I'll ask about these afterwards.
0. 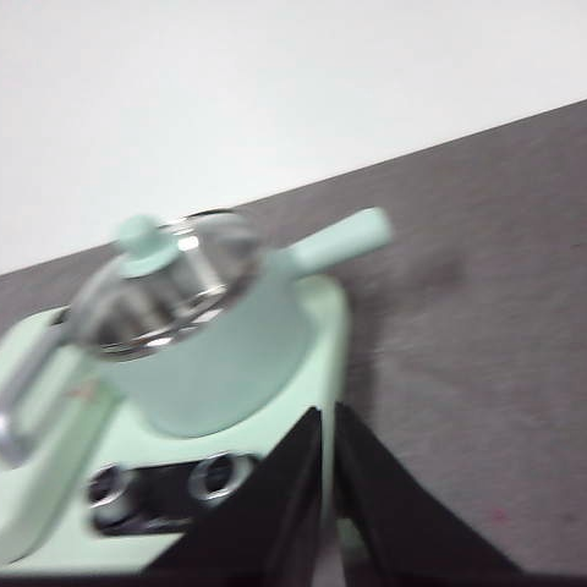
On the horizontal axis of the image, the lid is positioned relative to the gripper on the left.
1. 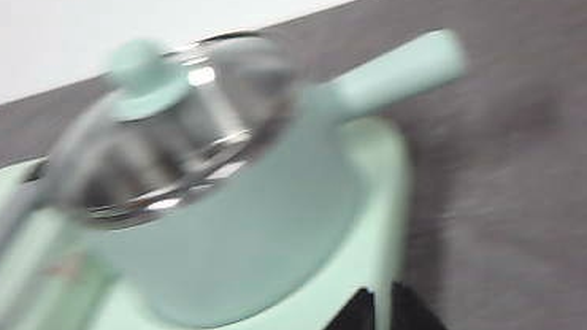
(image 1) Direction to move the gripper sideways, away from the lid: right.
